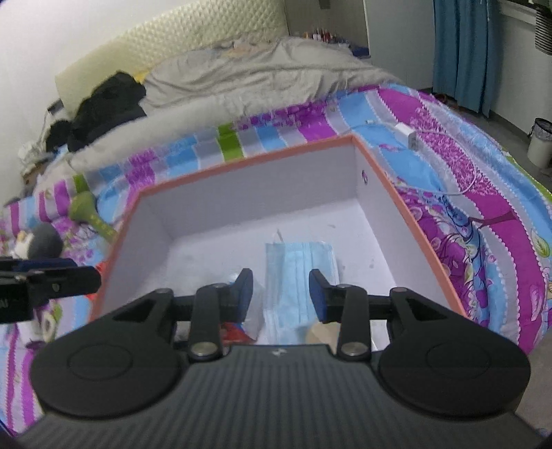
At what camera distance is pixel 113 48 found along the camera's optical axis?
1.274 metres

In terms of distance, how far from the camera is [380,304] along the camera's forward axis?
9.2 cm

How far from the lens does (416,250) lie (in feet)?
0.663

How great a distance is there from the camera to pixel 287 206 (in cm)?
40.6

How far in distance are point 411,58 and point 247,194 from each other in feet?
6.545

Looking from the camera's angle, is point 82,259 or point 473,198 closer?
point 473,198

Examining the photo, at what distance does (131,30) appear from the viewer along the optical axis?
4.080 feet

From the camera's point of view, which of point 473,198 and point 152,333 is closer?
point 152,333

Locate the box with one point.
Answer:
(376, 198)

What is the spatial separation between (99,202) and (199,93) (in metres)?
0.528

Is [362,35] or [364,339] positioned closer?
[364,339]

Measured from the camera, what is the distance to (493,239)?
24.4 cm

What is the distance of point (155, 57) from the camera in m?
1.436

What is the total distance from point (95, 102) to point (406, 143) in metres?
1.159

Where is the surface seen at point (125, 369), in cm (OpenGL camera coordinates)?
(-3.8, -3.8, -4.6)

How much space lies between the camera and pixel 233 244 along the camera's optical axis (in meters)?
0.396

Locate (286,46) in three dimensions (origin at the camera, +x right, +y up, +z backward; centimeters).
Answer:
(3.2, 76.5, -98.3)

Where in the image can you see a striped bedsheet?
(490, 193)

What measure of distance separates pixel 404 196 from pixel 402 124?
0.796 feet
